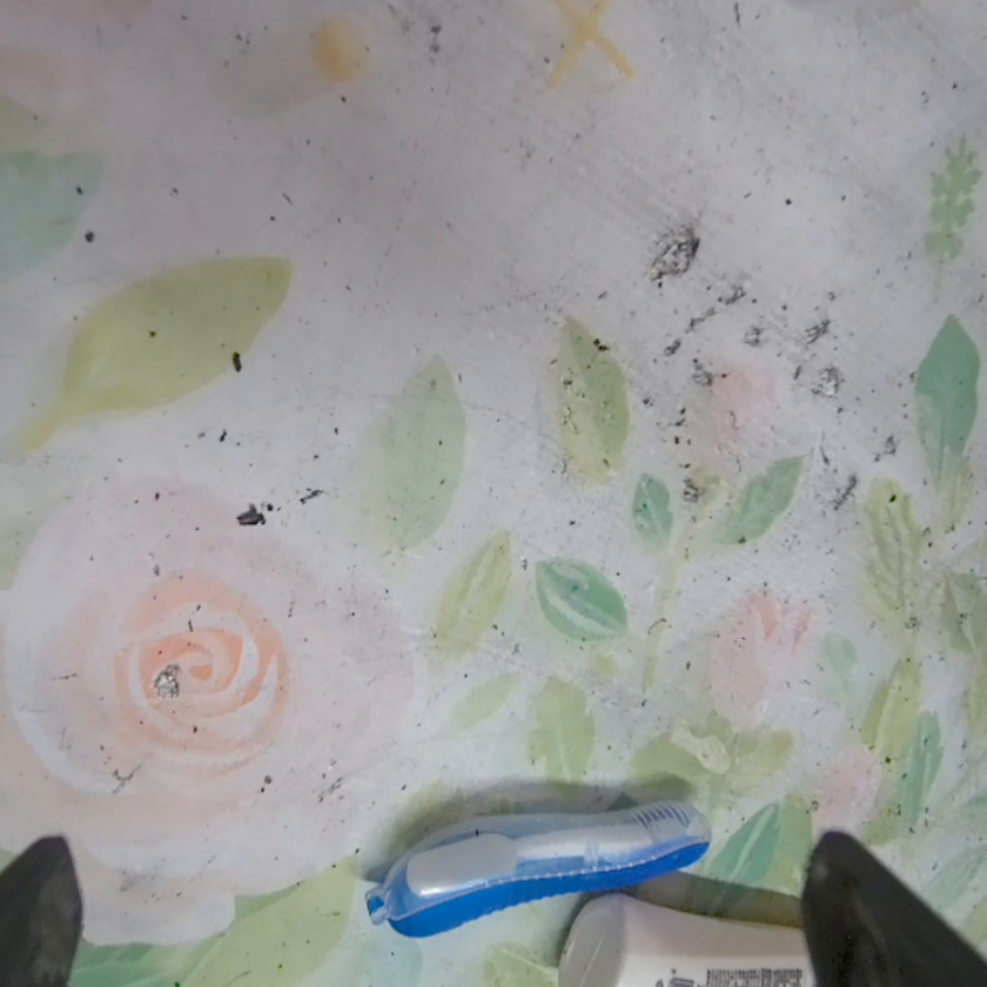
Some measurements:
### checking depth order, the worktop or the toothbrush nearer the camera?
the worktop

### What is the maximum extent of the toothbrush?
10.5 centimeters

